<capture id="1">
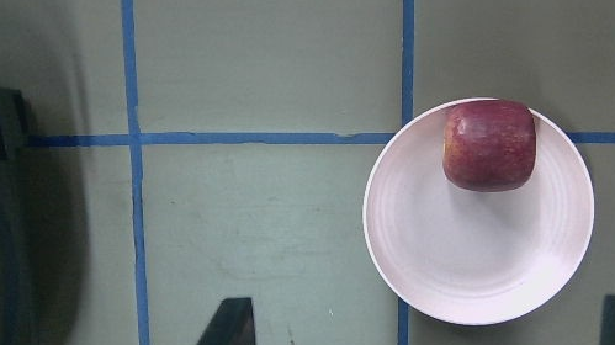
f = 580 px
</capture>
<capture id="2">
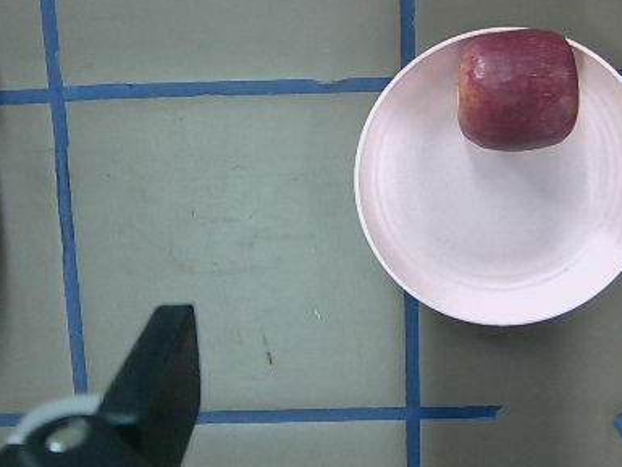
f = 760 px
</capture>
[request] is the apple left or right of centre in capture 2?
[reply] Right
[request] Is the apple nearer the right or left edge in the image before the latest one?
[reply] Right
